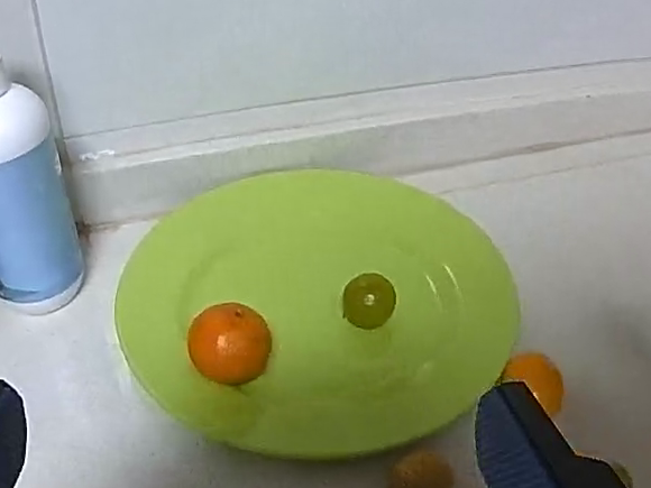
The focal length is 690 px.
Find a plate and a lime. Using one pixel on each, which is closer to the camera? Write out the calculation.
Plate: pixel (438, 230), depth: about 41.2 cm
Lime: pixel (369, 302), depth: about 35.7 cm
Comparison: 35.7 < 41.2
Closer to the camera: lime
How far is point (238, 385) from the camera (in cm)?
33.6
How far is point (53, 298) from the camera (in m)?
0.387
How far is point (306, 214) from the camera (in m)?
0.441
